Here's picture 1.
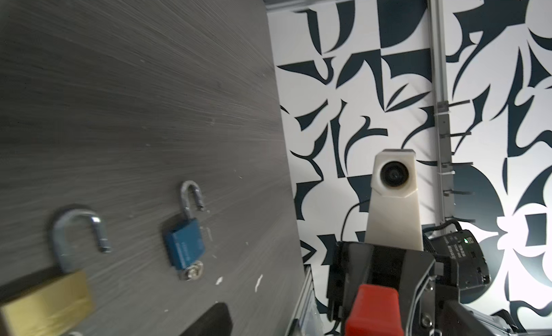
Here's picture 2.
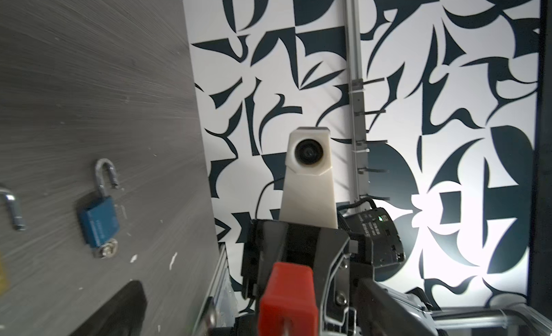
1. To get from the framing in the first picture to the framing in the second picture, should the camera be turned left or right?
Right
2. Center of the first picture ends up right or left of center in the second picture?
Left
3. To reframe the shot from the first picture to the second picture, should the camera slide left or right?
Right
